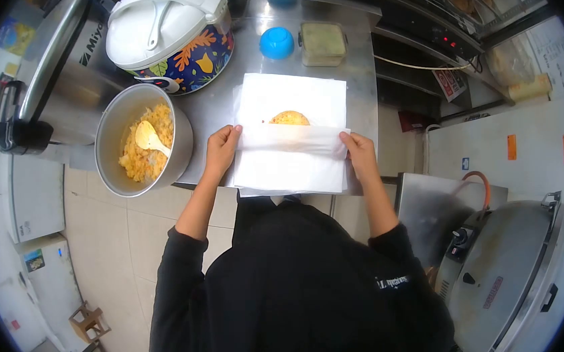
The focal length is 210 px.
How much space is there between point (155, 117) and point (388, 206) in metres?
0.594

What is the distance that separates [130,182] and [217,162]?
0.260 m

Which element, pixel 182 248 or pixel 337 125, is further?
pixel 337 125

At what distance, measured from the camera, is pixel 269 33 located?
15.86 inches

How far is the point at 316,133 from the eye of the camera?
423 mm

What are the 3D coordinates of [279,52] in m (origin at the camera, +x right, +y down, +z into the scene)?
(-0.007, -0.307, 0.449)

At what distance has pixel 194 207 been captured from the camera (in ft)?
1.189

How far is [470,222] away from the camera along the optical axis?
1.339 feet

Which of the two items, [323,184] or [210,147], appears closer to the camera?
[210,147]

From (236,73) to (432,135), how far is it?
137.7cm

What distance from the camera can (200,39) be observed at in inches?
11.06

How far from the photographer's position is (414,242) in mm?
561

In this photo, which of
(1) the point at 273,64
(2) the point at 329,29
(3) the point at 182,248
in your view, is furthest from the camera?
(1) the point at 273,64

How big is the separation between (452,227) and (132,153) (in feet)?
3.261

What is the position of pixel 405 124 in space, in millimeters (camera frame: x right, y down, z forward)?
(979, -403, 1380)

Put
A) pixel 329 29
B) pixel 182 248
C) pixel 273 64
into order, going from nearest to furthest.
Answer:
pixel 182 248
pixel 329 29
pixel 273 64

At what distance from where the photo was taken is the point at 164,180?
41.8 centimetres

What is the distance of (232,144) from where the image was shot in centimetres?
40.2

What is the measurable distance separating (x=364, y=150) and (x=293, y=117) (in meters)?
0.158

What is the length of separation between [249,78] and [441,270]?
76.2 centimetres

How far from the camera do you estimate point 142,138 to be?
16.73 inches

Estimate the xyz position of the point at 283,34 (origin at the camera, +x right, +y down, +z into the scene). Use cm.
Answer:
(0.4, -33.6, 40.5)

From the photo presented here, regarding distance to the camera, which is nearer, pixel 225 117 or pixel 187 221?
pixel 187 221
